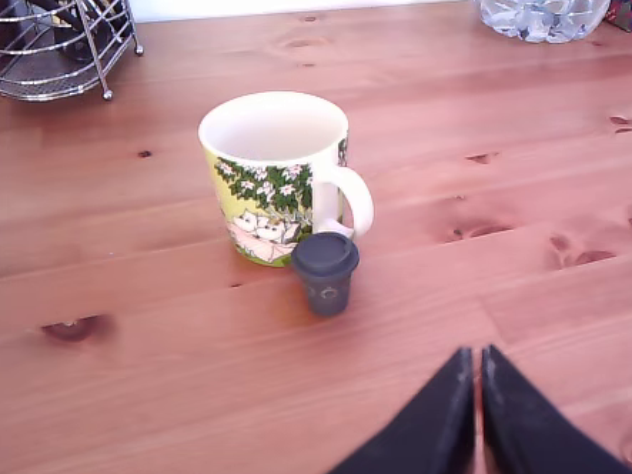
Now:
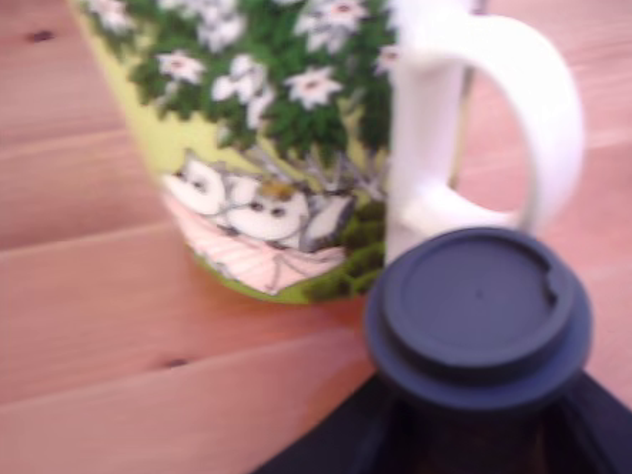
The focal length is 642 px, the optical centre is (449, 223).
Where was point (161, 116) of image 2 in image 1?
[238, 198]
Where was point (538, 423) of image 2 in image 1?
on the gripper
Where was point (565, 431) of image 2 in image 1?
on the gripper
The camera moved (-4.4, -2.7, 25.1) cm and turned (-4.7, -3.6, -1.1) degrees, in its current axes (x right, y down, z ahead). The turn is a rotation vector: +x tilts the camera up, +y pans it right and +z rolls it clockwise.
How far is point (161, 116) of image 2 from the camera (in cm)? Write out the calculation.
In image 1: (238, 198)
Lens distortion: small
Corrected for the turn = (238, 198) rotated by (4.7, 3.6, 1.1) degrees = (282, 142)
Parallax in x = 282 − 161 = 121 px
Pixels from centre = 282 − 449 = -167 px
Depth = (focal length × move right − pixels from centre × move ahead) ÷ parallax = (642 × (-4.4) − (-167) × 25.1) ÷ 121 = (-2824.8 − (-4191.7)) ÷ 121 = 1366.9 ÷ 121 = 11.3 cm
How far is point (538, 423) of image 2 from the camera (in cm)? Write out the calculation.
In image 1: it moves with the camera, so can't triangulate
Estimated depth ≈ 11.0 cm
